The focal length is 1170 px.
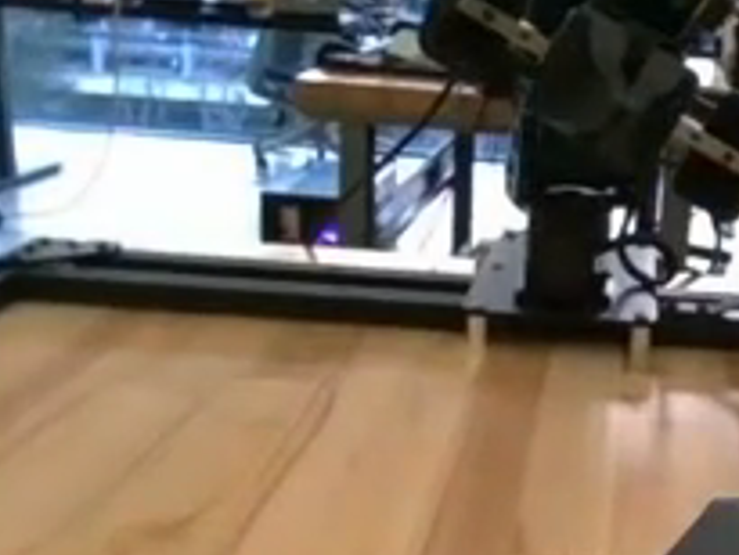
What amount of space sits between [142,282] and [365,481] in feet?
1.040

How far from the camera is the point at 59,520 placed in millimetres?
538

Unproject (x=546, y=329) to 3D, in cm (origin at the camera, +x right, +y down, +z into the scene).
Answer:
(11.9, 3.5, 77.6)

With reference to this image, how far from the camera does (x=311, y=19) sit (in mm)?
3789

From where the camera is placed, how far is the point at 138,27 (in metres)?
4.444

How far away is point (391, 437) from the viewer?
0.619 m

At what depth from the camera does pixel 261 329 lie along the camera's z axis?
79.2 cm

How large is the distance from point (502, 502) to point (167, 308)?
1.159 feet

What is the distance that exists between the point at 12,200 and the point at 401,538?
3.890m

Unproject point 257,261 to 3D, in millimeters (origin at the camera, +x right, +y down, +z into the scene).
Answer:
(-73, -10, 869)

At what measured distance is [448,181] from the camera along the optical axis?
319.1 cm

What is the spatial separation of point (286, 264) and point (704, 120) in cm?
36.1

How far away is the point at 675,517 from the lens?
1.717 feet

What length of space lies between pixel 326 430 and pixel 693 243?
0.311 metres

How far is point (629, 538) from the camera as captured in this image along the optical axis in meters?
0.506

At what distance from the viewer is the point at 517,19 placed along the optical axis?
1.941ft

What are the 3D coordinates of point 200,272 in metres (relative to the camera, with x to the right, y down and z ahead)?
(-0.111, -0.002, 0.865)
